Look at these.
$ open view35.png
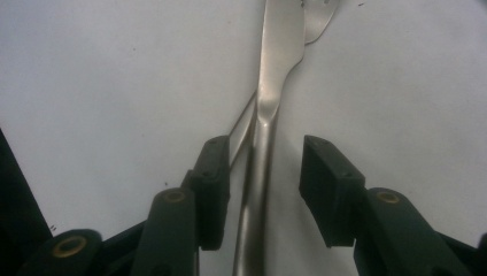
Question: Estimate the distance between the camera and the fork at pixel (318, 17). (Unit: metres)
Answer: 0.126 m

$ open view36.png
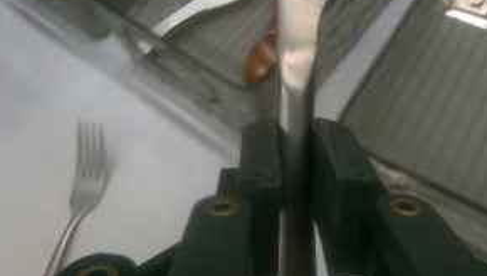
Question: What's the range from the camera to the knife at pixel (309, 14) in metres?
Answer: 0.086 m

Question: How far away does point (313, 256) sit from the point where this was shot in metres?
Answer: 0.089 m

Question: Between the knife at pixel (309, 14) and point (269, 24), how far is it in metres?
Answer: 0.221 m

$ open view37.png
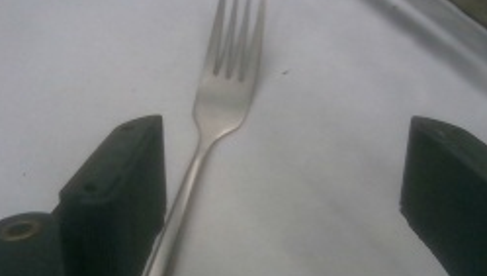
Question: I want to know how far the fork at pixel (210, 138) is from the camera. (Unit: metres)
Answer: 0.176 m

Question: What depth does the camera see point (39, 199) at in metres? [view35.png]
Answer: 0.127 m

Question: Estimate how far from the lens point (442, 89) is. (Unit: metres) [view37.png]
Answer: 0.170 m

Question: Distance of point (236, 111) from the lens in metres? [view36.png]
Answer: 0.227 m

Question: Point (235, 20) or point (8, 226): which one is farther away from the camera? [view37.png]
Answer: point (235, 20)

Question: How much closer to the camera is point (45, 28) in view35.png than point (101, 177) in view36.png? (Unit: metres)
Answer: 0.124 m

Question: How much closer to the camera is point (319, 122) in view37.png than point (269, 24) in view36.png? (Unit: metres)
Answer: 0.123 m

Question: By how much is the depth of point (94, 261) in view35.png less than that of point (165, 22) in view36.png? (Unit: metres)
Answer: 0.247 m

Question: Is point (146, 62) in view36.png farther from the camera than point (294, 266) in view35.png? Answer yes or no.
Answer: yes

